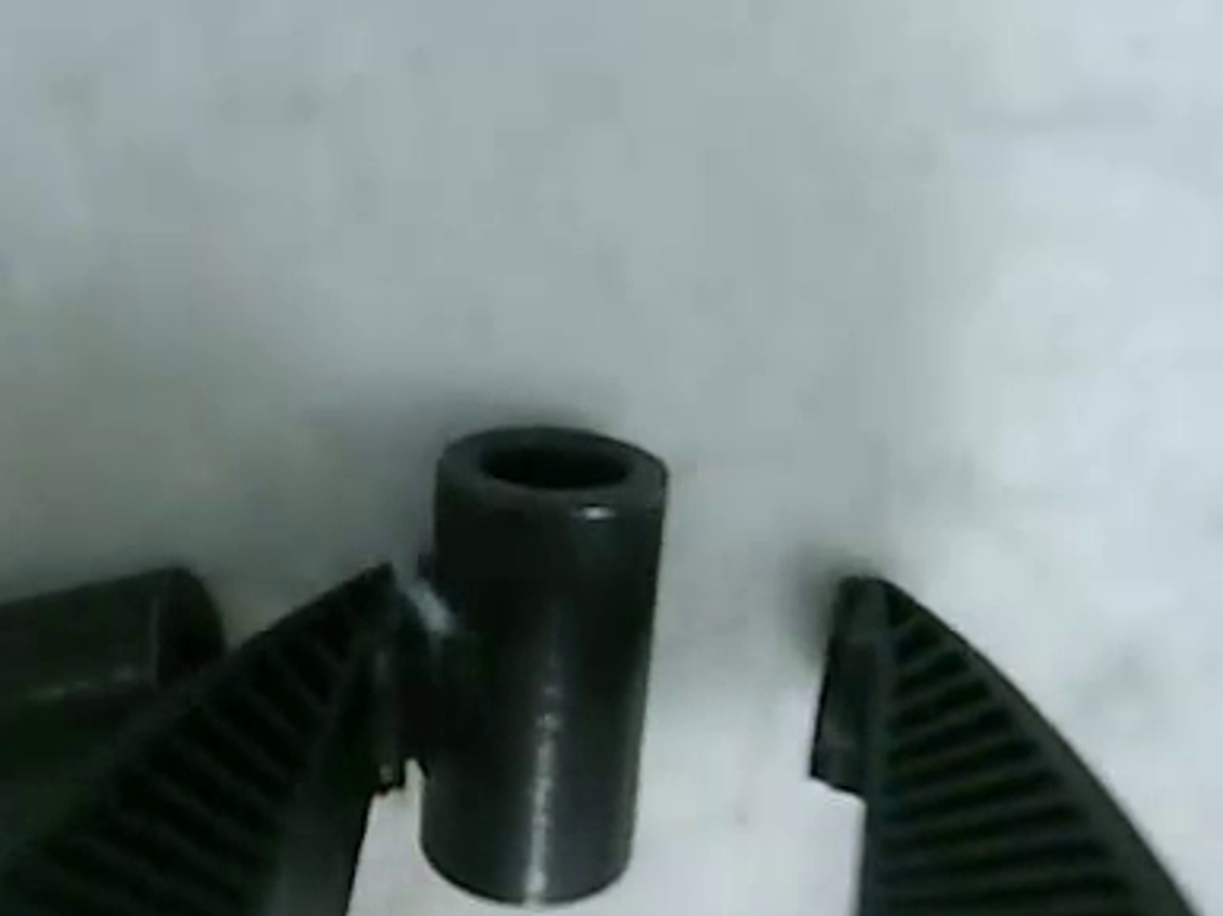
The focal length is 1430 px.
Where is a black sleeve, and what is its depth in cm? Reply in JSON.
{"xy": [543, 664], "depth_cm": 11.9}
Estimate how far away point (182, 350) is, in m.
0.13
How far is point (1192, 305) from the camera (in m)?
0.12
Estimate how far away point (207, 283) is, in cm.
12.7
